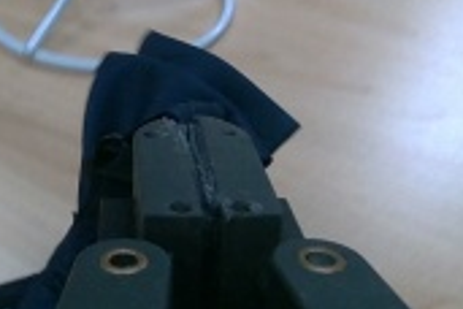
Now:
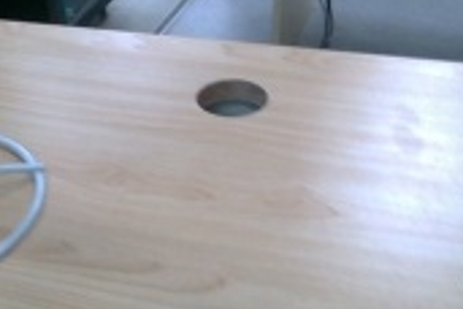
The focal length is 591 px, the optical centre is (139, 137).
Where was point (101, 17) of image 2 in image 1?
out of view
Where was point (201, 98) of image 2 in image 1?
out of view
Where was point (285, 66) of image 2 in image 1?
out of view
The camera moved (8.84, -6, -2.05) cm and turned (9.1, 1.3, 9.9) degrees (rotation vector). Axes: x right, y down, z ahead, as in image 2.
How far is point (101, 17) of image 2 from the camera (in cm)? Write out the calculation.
In image 1: out of view, so can't triangulate
Estimated depth ~ 206.6 cm
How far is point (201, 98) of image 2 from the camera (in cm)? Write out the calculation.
In image 1: out of view, so can't triangulate
Estimated depth ~ 41.6 cm
